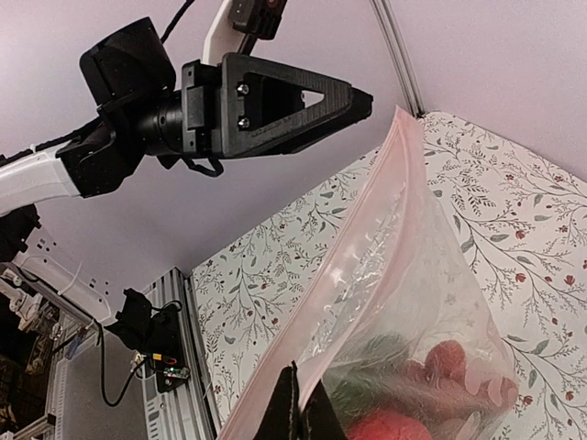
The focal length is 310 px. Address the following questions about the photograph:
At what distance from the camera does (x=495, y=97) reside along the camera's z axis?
0.480 meters

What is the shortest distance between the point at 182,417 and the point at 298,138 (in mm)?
483

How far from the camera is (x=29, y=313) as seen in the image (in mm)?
921

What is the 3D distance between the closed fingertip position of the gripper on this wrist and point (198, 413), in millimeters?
446

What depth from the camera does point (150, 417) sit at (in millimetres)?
443

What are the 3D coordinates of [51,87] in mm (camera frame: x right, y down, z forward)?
(-454, -244, 425)

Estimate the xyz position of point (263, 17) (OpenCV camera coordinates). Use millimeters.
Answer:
(-22, -141, 188)

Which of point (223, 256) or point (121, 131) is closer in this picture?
point (121, 131)

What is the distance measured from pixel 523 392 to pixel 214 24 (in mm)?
463

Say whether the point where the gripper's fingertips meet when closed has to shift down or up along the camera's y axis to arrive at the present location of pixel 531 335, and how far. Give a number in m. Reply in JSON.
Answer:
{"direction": "down", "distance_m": 0.090}

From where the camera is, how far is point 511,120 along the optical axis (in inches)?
18.77

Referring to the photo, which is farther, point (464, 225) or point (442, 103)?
point (442, 103)

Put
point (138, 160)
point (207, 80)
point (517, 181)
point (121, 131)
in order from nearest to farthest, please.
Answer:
point (207, 80) < point (121, 131) < point (138, 160) < point (517, 181)

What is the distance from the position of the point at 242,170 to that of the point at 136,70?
1.539ft

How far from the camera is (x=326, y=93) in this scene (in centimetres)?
16.9

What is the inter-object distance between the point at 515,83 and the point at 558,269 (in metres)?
0.320

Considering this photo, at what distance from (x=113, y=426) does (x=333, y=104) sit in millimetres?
679

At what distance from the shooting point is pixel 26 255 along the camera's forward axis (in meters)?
0.324

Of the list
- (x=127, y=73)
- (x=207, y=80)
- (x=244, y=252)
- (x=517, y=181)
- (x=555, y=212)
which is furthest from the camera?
(x=244, y=252)

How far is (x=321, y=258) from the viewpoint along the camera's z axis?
538mm

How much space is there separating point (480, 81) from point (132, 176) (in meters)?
0.720

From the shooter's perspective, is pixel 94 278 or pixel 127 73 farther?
pixel 94 278

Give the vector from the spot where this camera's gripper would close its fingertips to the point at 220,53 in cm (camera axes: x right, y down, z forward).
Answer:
(-5.4, -16.9, 10.3)

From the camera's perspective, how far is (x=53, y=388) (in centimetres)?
61.9

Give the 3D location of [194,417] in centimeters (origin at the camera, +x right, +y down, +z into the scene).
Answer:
(-16.1, 32.1, 41.6)

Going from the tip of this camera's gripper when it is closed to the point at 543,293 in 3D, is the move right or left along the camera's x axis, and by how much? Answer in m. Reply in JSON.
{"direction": "right", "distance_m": 0.321}

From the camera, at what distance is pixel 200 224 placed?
0.696 metres
